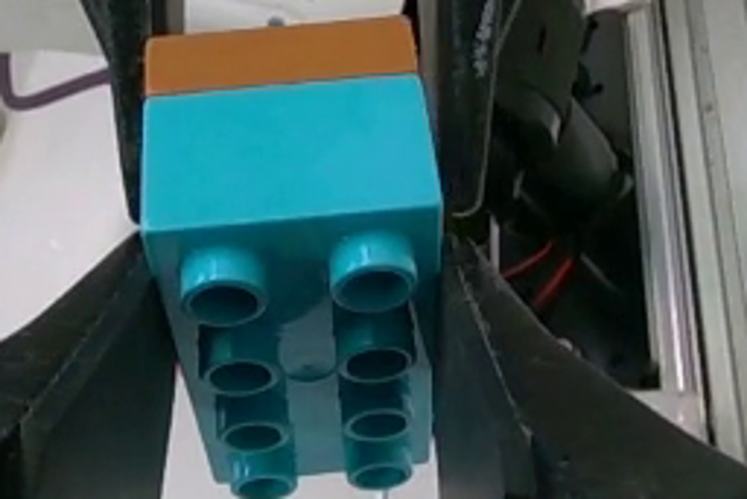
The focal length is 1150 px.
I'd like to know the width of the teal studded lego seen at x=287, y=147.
0.030m

